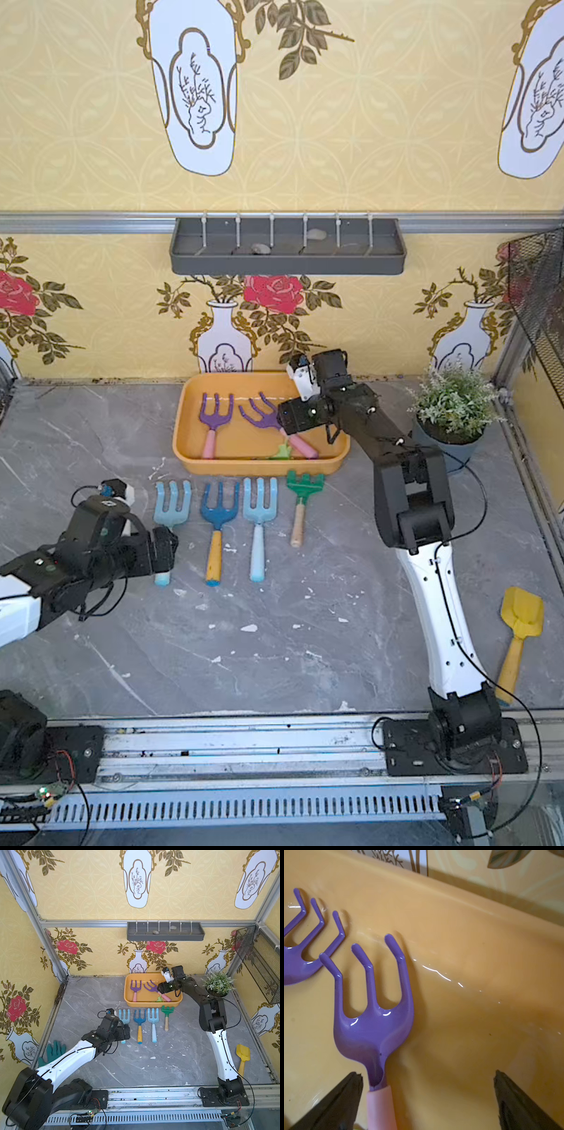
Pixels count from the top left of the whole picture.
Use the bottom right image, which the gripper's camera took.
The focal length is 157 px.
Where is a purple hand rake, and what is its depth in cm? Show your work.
Pixel: (374, 1030)
Endpoints: (335, 1042), (410, 1028)
Size in the image = √((410 − 335)² + (1042 − 1028)²) = 76 px
Real size ≈ 7.0 cm
Distance = focal length × real size ÷ size in the image = 157 × 7.0 ÷ 76 = 14.5 cm
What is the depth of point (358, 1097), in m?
0.096
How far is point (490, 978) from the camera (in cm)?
13.1
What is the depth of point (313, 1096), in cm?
13.5
